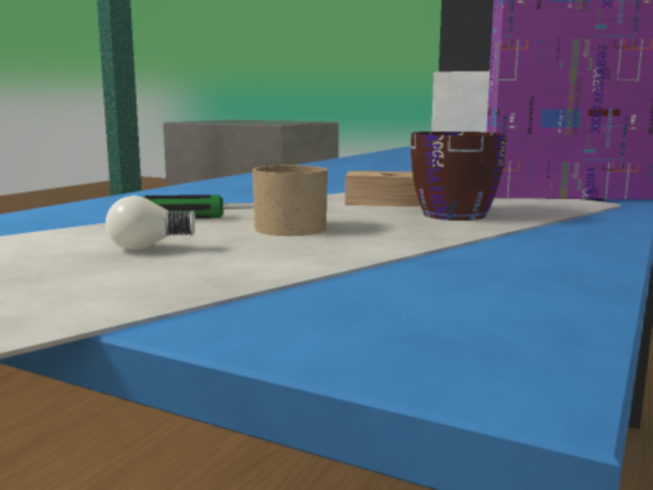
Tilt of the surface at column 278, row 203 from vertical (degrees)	1
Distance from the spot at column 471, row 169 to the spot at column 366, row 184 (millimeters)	120
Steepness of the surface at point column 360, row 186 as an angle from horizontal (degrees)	90
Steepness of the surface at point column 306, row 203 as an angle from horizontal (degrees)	89
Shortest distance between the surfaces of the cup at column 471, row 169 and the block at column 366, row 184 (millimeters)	15
